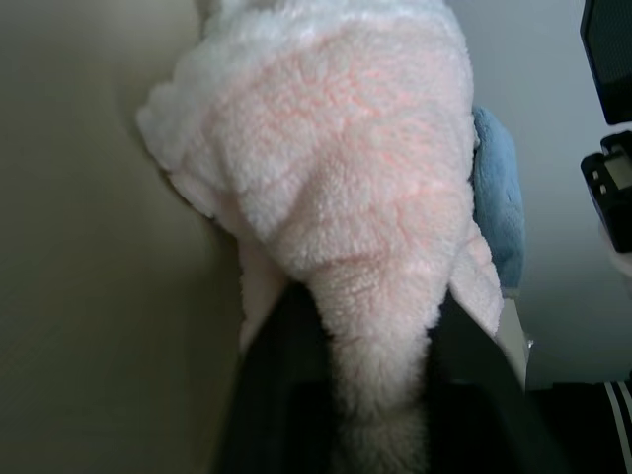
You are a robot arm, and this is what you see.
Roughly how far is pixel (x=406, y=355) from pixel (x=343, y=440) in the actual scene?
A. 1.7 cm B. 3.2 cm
A.
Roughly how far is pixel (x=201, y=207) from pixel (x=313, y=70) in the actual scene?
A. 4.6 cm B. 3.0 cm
A.
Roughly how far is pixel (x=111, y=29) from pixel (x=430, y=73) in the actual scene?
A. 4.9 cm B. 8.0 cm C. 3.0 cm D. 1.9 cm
B.
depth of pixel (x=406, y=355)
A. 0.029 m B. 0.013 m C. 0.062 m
C.
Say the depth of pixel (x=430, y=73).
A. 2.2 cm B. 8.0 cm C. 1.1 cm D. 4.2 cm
B.
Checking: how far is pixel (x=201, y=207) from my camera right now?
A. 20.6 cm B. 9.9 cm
B.
